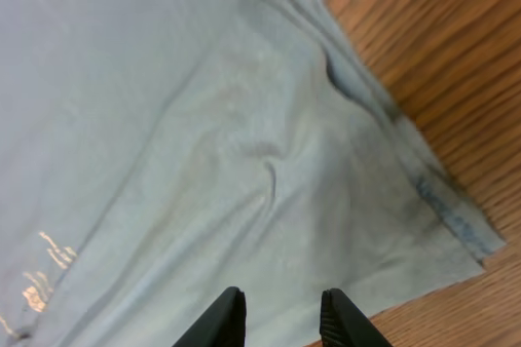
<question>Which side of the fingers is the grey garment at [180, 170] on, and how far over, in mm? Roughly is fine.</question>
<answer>66 to the left</answer>
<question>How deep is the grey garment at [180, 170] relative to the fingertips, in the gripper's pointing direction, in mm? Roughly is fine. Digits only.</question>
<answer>126</answer>
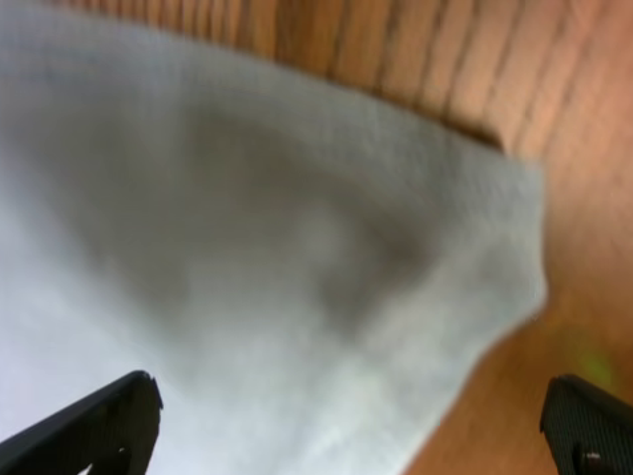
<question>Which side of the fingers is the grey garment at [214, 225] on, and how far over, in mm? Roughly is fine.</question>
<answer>37 to the left</answer>
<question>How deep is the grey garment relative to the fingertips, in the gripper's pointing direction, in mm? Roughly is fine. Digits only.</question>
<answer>35</answer>
